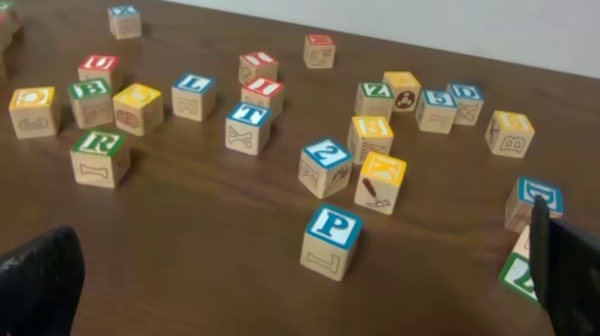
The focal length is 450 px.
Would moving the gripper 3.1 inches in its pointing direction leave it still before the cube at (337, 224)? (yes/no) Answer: yes
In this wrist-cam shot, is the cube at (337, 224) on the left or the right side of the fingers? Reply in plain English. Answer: Right, no doubt.
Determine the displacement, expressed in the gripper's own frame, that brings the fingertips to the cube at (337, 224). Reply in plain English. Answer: You'd move 0.8 inches to the right, 4.5 inches down and 6.0 inches forward.
